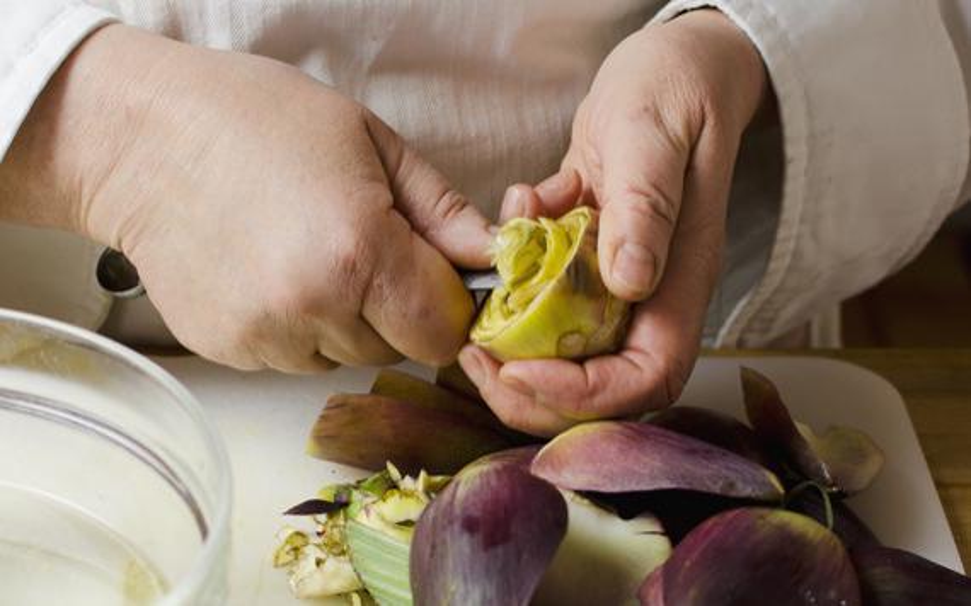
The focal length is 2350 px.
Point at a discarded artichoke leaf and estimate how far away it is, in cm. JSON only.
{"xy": [649, 463], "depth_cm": 81.0}
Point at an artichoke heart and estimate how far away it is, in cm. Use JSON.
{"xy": [549, 293], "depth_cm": 81.9}
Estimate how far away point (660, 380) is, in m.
0.854
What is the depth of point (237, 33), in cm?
94.4
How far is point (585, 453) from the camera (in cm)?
81.9
